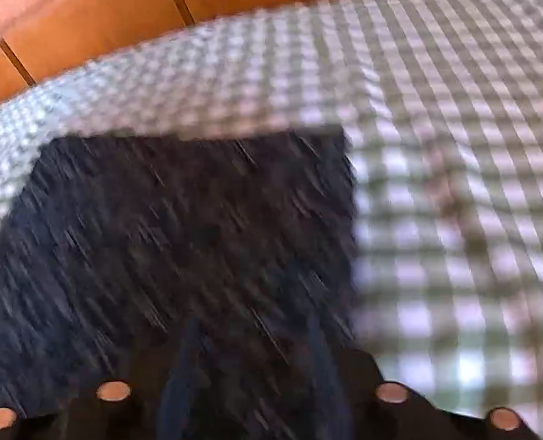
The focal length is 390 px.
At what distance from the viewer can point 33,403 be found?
17.9cm

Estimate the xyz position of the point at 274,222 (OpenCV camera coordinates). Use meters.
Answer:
(0.001, 0.001, 0.224)

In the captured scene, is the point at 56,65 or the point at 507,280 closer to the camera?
the point at 507,280

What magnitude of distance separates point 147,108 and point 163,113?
33mm

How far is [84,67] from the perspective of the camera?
549 millimetres

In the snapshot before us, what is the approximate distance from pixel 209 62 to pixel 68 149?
0.193m

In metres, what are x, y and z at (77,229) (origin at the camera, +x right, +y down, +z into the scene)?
(-0.137, 0.006, 0.250)

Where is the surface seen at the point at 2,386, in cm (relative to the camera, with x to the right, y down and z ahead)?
(-17.2, 10.7, 18.7)

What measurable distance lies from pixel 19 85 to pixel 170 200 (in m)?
0.687

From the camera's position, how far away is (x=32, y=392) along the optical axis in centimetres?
18.3

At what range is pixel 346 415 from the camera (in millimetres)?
74

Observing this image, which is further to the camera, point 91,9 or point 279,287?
point 91,9

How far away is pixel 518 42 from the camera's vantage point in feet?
0.958

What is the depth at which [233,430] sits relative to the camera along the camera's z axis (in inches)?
6.40

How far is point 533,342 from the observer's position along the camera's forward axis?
0.159 m

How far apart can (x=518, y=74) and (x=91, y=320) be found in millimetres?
378

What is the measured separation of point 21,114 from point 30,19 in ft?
0.607

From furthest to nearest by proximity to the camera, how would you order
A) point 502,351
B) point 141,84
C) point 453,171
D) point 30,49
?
point 30,49, point 141,84, point 453,171, point 502,351

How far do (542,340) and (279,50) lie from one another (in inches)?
13.85

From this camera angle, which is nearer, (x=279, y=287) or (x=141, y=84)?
(x=279, y=287)

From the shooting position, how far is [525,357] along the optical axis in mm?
156

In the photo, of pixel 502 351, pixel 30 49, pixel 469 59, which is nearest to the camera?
pixel 502 351

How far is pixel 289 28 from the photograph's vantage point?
403 mm
